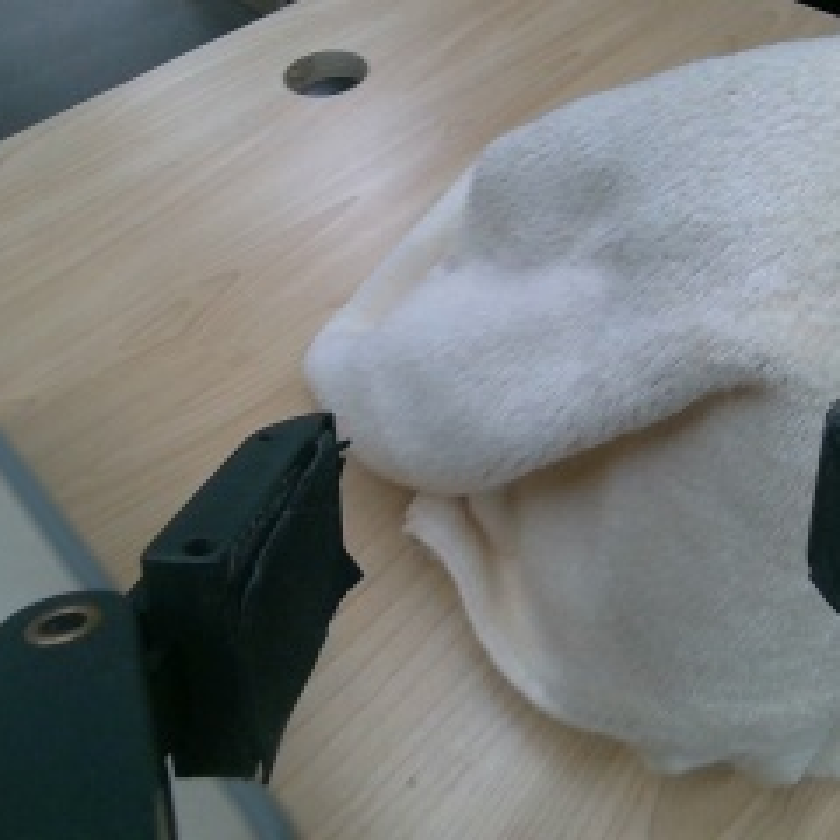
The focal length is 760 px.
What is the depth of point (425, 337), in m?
0.222
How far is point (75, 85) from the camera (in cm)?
148.6
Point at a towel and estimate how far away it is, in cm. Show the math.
Location: (666, 435)
Endpoints: (602, 732), (671, 71)
Span in pixels = √((671 − 602)² + (732 − 71)²) = 665 px
Real span ≈ 17.5 cm
Distance = focal length × real span ÷ span in pixels = 760 × 17.5 ÷ 665 = 20.0 cm
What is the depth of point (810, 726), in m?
0.189
